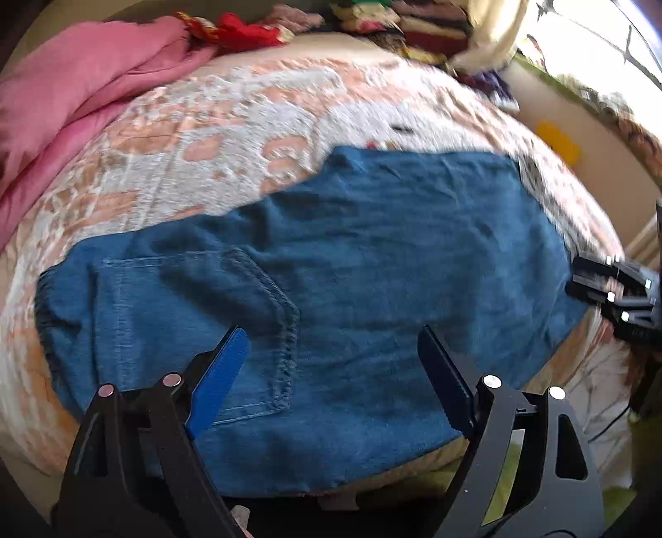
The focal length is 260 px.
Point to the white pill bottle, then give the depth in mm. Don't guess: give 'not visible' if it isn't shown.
not visible
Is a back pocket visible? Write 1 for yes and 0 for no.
1
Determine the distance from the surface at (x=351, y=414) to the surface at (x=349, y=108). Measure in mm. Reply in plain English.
350 millimetres
